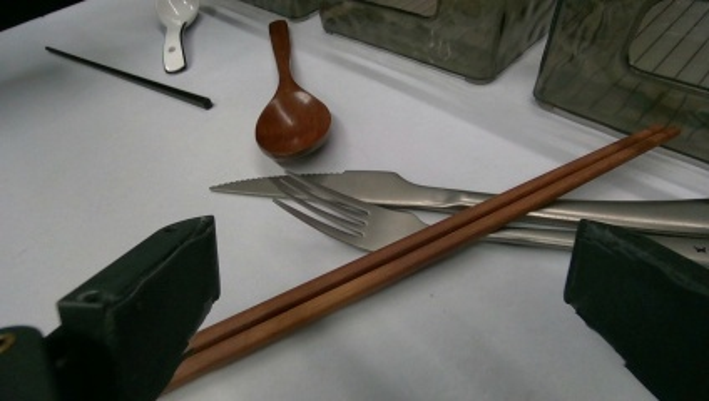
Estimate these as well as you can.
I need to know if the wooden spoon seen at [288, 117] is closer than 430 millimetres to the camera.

yes

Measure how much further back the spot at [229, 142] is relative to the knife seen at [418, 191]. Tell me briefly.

I'd say 49 millimetres.

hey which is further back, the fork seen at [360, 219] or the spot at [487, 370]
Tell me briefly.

The fork seen at [360, 219] lies farther out.

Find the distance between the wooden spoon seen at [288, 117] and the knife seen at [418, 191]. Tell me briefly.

Roughly 87 millimetres.

